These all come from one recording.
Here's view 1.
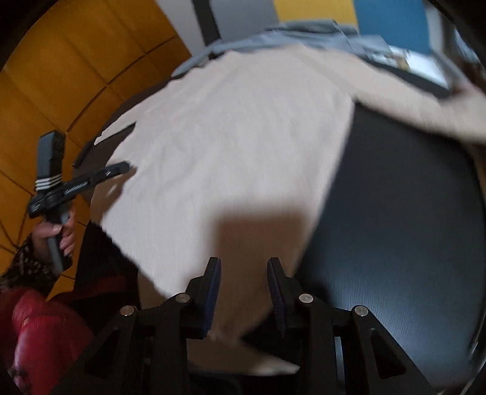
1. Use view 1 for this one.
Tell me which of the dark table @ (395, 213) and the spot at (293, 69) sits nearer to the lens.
The dark table @ (395, 213)
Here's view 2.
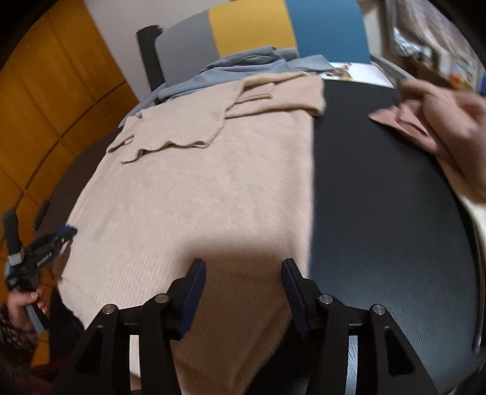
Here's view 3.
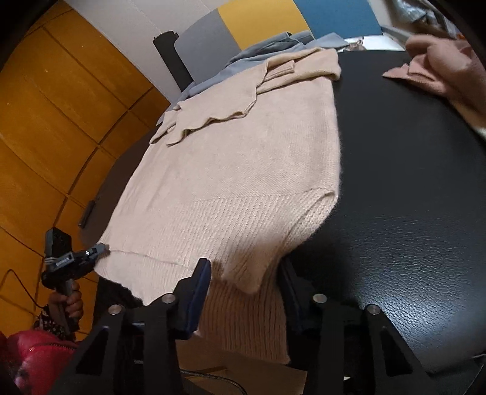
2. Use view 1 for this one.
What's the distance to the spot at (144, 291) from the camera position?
17.4 cm
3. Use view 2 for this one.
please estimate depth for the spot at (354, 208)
14.3 cm
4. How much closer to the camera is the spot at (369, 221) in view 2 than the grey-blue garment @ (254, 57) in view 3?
49.0 cm
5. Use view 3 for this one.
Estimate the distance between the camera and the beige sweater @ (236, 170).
19.1 cm
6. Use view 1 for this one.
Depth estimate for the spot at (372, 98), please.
16.9 cm
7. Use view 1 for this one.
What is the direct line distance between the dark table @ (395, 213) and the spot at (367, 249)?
4.4 cm
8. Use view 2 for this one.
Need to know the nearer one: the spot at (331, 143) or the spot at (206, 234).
The spot at (206, 234)
